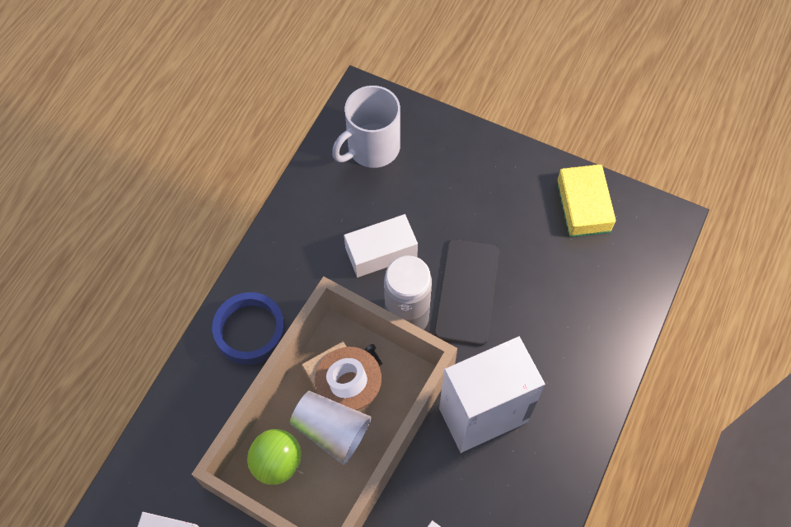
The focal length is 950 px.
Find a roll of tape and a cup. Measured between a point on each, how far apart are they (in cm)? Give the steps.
Roll of tape: pixel (236, 305), depth ≈ 130.0 cm
Cup: pixel (330, 425), depth ≈ 116.0 cm
Offset in the image plane ≈ 19.7 cm
Depth offset = 130.0 − 116.0 = 14.0 cm
Straight-line distance = √(offset in the image plane² + depth offset²) = √(19.7² + 14.0²) = 24.2 cm
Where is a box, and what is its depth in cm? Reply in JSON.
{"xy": [489, 394], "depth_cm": 108.9}
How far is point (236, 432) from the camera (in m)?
1.188
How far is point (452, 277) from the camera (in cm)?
132.2
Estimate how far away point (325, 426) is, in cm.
116.1
